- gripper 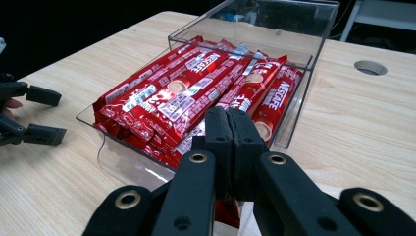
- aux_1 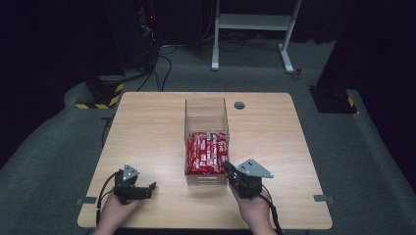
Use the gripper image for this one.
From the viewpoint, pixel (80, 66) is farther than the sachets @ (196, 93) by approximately 10.4 inches.
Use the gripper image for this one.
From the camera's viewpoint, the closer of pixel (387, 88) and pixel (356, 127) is pixel (356, 127).
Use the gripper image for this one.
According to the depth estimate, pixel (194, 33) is 10.1 inches from the camera.
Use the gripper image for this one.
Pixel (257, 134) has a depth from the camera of 3.3 inches.
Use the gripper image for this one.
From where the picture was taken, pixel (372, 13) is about 54.2 inches away.
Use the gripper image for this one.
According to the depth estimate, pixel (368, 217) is 2.0 inches from the camera.
